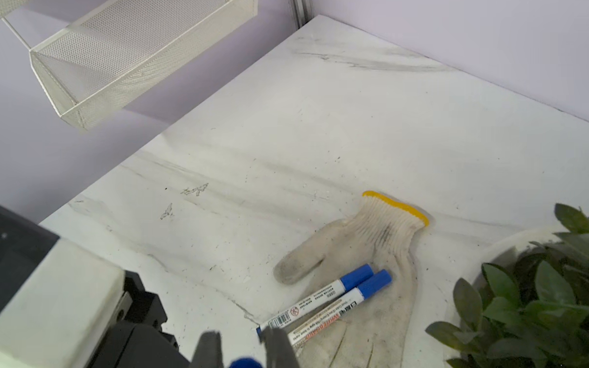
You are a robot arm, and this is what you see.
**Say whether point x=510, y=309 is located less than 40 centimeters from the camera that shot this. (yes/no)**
Yes

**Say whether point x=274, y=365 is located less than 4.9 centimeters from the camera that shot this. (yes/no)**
No

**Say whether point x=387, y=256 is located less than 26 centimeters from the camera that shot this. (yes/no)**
No

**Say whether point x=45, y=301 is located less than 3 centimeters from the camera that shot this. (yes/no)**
No

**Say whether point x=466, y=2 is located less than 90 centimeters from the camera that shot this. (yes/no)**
Yes

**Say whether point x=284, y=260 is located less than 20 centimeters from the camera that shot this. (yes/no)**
No

